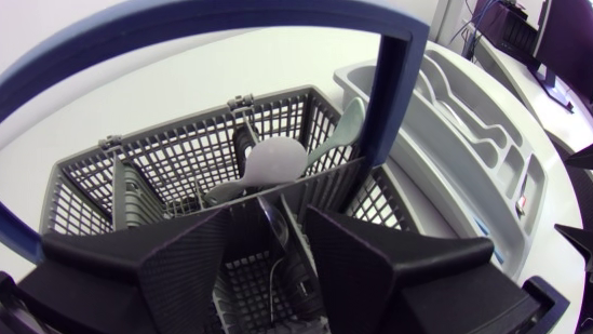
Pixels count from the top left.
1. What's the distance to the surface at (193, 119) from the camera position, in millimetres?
154
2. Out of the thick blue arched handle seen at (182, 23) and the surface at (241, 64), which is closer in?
thick blue arched handle seen at (182, 23)
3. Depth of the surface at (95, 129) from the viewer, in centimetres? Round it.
29
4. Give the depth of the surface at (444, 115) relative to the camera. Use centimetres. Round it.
33
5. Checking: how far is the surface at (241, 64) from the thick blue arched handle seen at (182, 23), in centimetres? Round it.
39
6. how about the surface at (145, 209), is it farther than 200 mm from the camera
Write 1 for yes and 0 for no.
0
